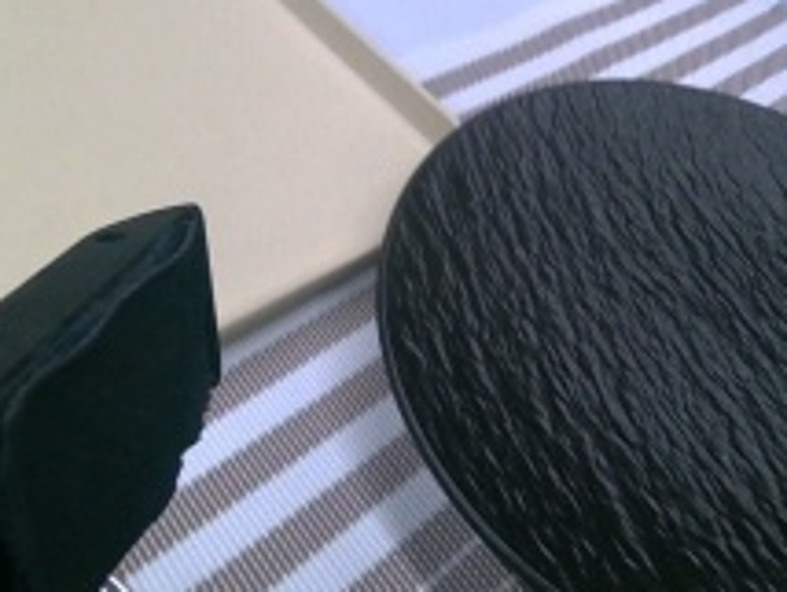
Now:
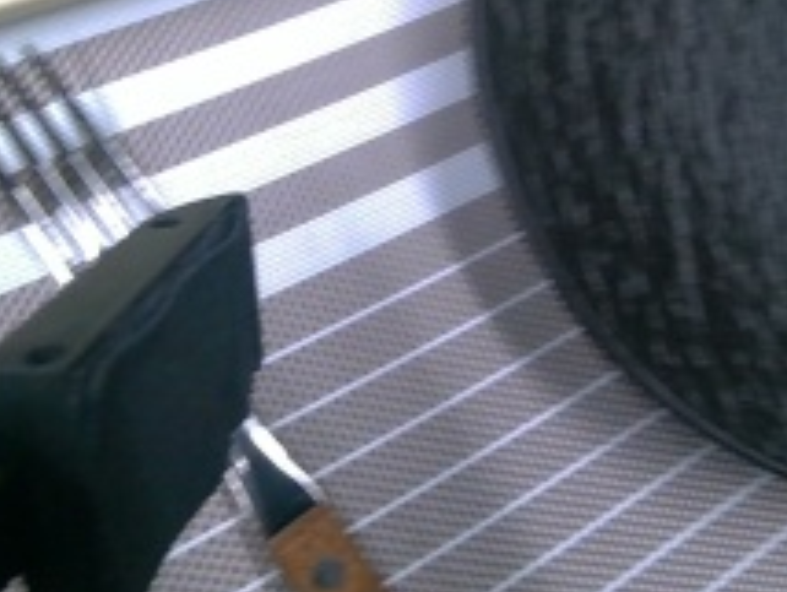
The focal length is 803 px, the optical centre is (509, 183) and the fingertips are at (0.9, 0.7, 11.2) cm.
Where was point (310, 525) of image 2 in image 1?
out of view
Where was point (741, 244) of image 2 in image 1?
[669, 491]
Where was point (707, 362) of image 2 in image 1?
out of view
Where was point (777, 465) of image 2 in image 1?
out of view
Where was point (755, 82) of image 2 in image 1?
[635, 356]
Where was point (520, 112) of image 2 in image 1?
[445, 427]
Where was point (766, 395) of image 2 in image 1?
out of view
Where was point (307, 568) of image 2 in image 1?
out of view
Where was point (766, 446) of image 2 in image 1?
out of view
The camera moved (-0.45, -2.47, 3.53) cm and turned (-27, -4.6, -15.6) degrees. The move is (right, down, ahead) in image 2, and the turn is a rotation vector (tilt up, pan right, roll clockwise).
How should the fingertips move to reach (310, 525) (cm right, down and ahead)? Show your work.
Same point in image 1: out of view, so can't triangulate
Depth ≈ 15.3 cm
Right of the camera = (x - centre x) × depth / focal length = (310 - 509) × 15.3 / 803 = -3.8 cm
Down from the camera = (y - centre y) × depth / focal length = (525 - 183) × 15.3 / 803 = 6.5 cm
Offset = (right, down, depth) - fingertips = (-3.8, 6.5, 15.3) - (0.9, 0.7, 11.2) = (-4.7, 5.8, 4.1) cm
Between the fingers? no
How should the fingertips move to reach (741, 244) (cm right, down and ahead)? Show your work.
Same point in image 1: (669, 491)
Lens distortion: small
Corrected for the turn = (669, 491) rotated by (27, 4.6, 15.6) degrees = (689, 142)
Shift in y = 142 - 244 = -102 px
Pixels from centre = 142 - 183 = -41 px
Depth = (focal length × move down - pixels from centre × move ahead) / shift = (803 × (-2.47) - (-41) × 3.53) / (-102) = (-1983.41 - (-144.73)) / (-102) = -1838.68 / (-102) = 18.0 cm
Right of the camera = (x - centre x) × depth / focal length = (741 - 509) × 18.0 / 803 = 5.2 cm
Down from the camera = (y - centre y) × depth / focal length = (244 - 183) × 18.0 / 803 = 1.4 cm
Offset = (right, down, depth) - fingertips = (5.2, 1.4, 18.0) - (0.9, 0.7, 11.2) = (4.3, 0.7, 6.8) cm
Between the fingers? no
